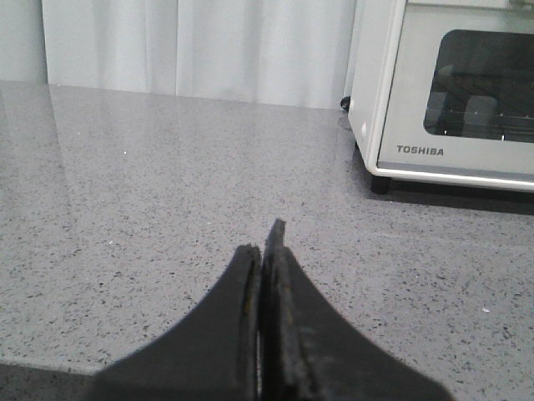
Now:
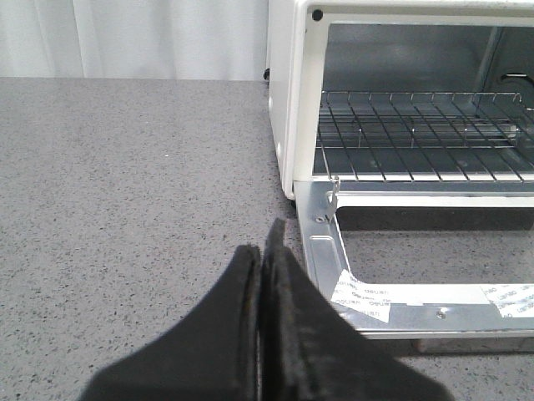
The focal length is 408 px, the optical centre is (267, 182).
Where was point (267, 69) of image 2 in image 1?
[345, 97]
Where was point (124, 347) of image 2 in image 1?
[203, 267]
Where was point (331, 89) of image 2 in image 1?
hidden
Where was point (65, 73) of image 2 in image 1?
[160, 90]
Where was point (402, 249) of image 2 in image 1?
[497, 235]
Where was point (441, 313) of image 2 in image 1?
out of view
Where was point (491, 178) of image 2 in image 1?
out of view
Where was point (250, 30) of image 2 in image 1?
[332, 61]
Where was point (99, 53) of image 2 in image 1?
[192, 73]
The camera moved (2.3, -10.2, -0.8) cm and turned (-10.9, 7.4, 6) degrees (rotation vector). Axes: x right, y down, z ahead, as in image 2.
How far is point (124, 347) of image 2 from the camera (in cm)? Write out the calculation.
In image 1: (203, 267)
Lens distortion: small
Without the rotation = (203, 267) rotated by (10.9, -7.4, -6) degrees = (155, 198)
Parallax in y = 198 - 347 = -149 px
Pixels from centre = 198 - 182 = 16 px
Depth = (focal length · move down - pixels from centre · move ahead) / parallax = (408 · (-10.2) - 16 · (-0.8)) / (-149) = (-4161.6 - (-12.8)) / (-149) = -4148.8 / (-149) = 27.8 cm
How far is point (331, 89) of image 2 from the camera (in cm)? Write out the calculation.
In image 1: hidden, so can't triangulate
Estimated depth ≈ 56.9 cm
